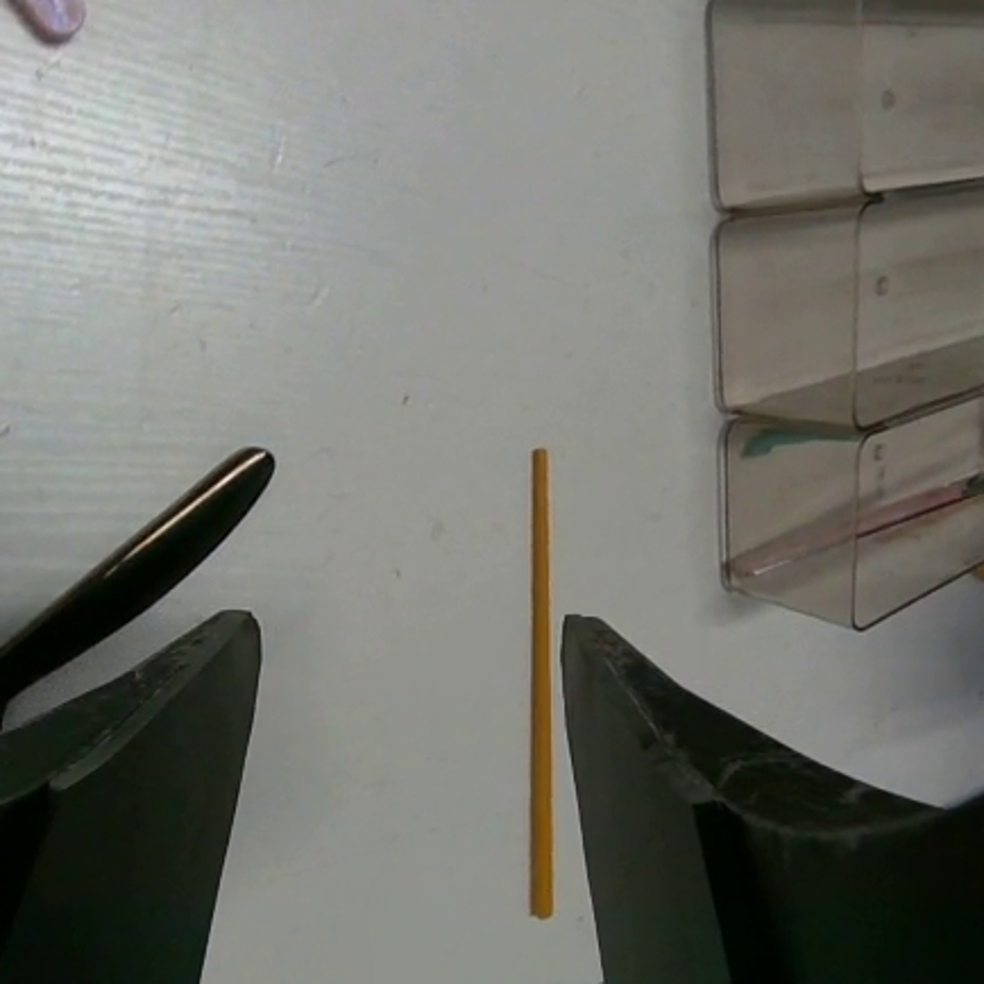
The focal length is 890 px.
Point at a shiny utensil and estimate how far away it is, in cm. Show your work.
Location: (171, 547)
Endpoints: (33, 620), (67, 663)
Apparent size = sqrt((67 - 33)^2 + (663 - 620)^2) = 55 px
Real size ≈ 1.4 cm
Distance from the camera = focal length * real size / apparent size = 890 * 1.4 / 55 = 22.7 cm
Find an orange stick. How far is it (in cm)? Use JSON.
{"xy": [543, 844], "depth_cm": 35.0}
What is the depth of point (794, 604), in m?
0.353
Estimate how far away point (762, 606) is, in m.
0.402
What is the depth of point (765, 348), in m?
0.365
